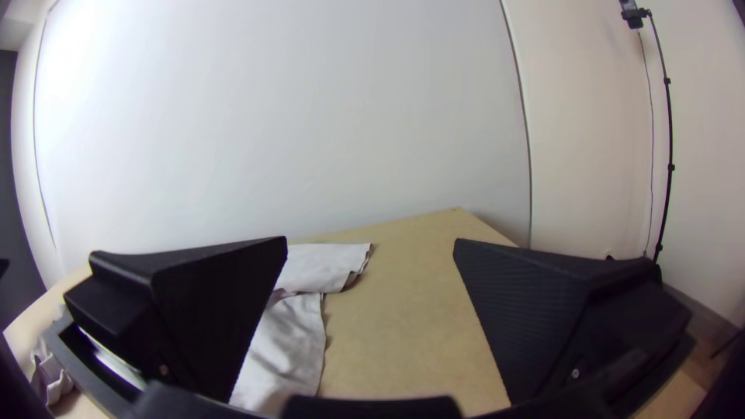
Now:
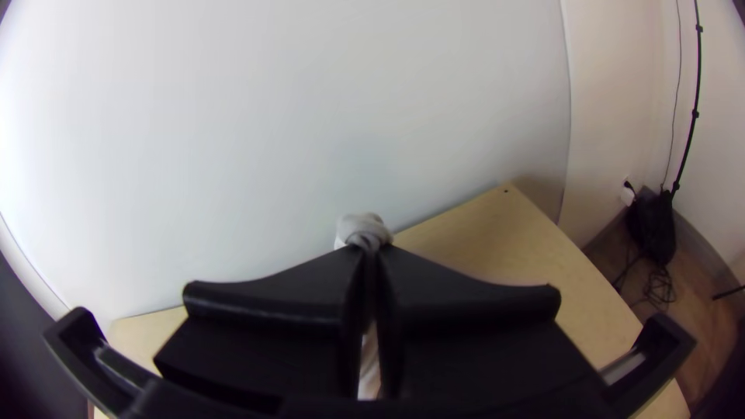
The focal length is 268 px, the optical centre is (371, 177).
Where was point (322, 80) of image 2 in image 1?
[327, 99]
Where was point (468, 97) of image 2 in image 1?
[429, 131]
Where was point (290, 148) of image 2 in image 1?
[296, 140]
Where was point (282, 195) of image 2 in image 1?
[281, 174]
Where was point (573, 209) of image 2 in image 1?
hidden
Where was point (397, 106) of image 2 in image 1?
[374, 128]
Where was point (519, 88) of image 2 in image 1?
[476, 132]
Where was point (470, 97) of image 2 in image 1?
[431, 132]
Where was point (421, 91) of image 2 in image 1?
[393, 120]
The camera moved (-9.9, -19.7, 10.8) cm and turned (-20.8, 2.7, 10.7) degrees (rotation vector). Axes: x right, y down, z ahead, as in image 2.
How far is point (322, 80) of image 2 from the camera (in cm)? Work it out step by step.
In image 1: (327, 99)
Lens distortion: small
Corrected for the turn = (327, 99) rotated by (20.8, -2.7, -10.7) degrees = (277, -12)
Parallax in y = -12 - 80 = -92 px
Pixels from centre = -12 - 177 = -189 px
Depth = (focal length · move down - pixels from centre · move ahead) / parallax = (268 · (-19.7) - (-189) · 10.8) / (-92) = (-5279.6 - (-2041.2)) / (-92) = -3238.4 / (-92) = 35.2 cm
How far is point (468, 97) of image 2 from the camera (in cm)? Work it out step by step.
In image 1: (429, 131)
Lens distortion: too large to triangulate
Depth by eye ≈ 42.0 cm
